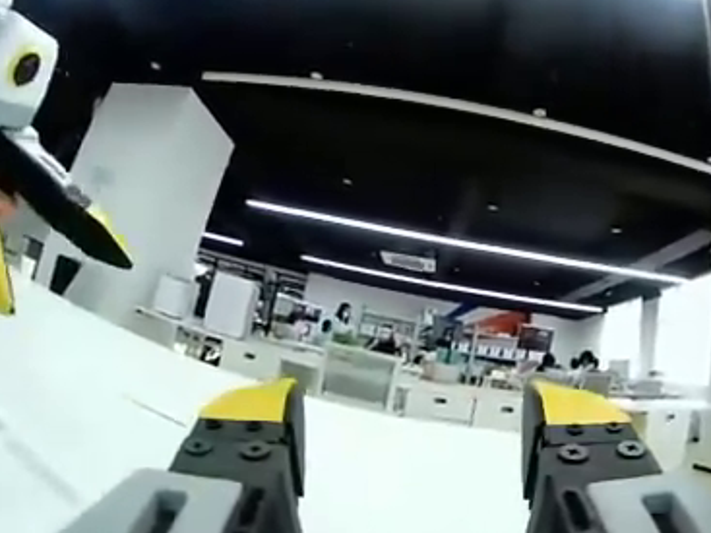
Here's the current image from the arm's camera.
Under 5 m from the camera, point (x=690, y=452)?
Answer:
Yes
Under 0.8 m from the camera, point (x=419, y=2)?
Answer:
No
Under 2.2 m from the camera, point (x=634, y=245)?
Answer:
No
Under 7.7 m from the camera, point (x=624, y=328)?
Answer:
Yes
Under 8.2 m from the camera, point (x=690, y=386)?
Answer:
Yes
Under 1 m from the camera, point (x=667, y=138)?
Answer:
No
